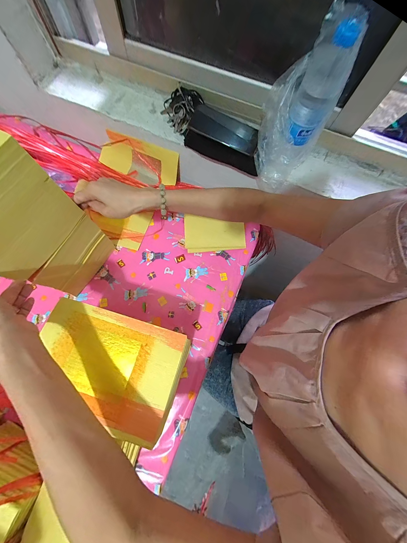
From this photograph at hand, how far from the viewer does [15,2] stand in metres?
0.415

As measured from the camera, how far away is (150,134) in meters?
0.495

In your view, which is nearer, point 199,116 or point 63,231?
point 63,231

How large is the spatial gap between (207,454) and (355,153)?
1.369 meters

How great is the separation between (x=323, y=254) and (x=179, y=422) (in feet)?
1.426

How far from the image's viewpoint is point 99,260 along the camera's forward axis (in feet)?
1.572

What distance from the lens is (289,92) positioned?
13.82 inches

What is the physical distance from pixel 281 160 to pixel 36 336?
1.694 ft

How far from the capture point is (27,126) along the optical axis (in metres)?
0.631

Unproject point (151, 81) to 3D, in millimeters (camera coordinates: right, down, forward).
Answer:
(-134, -480, 479)

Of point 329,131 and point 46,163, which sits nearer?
point 329,131

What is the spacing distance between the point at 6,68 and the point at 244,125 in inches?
26.12

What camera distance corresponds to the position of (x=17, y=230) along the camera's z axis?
0.284 metres

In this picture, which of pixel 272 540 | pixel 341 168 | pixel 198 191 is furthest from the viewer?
pixel 341 168

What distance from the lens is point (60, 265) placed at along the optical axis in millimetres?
381

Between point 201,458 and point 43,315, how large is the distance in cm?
106.4

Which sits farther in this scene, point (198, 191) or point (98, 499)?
point (198, 191)

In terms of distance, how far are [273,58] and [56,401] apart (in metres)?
0.739

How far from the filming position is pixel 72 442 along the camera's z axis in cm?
20.3

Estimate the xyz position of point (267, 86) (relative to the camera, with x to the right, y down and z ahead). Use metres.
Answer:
(0.130, -0.388, 0.405)

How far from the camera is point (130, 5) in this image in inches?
15.94

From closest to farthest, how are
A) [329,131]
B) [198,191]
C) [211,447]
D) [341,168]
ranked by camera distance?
[198,191], [329,131], [341,168], [211,447]

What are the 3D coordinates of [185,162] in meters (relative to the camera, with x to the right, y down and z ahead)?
(-0.053, -0.304, 0.536)
